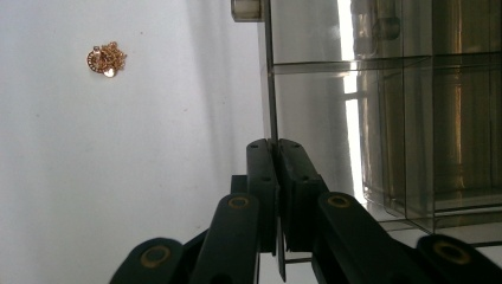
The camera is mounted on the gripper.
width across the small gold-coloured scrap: 0.018 meters
